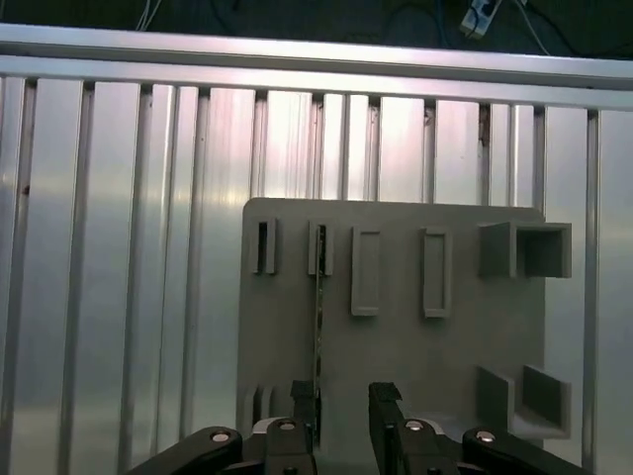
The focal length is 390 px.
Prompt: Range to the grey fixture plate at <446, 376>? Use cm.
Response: It's roughly 25.9 cm from the lens.

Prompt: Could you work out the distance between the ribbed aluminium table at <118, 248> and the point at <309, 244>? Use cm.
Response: Best guess: 13.1 cm.

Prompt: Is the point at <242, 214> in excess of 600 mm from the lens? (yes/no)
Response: No

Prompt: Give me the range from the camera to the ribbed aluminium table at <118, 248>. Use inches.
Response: The ribbed aluminium table at <118, 248> sits about 10.4 in away.

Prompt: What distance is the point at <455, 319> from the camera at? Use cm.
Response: Depth: 26.1 cm.

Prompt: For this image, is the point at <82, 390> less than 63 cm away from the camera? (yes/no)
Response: Yes

